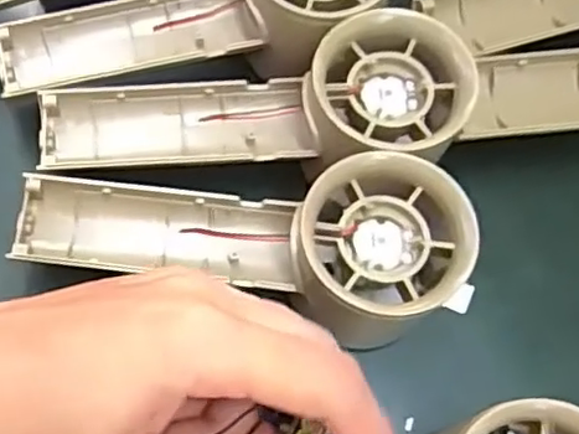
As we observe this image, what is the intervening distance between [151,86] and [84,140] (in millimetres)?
34

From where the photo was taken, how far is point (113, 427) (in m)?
0.173

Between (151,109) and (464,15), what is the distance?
13.7cm

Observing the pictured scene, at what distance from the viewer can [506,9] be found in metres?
0.332

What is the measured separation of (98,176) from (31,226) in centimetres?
3.2

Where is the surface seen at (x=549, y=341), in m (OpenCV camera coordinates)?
(0.100, 0.050, 0.303)

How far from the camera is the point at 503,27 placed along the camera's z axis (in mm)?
331

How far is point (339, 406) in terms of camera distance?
188 millimetres

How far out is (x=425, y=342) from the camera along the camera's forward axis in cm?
29.0

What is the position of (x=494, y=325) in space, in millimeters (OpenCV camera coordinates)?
(78, 43, 300)

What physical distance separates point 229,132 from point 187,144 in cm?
1.7

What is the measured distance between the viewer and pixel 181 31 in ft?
0.987

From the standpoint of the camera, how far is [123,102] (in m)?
0.284

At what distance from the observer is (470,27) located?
1.075 ft

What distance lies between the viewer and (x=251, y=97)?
0.956 feet

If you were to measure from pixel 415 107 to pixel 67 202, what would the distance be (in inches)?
5.20

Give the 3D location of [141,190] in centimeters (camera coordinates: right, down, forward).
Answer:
(-5.6, -1.0, 26.9)
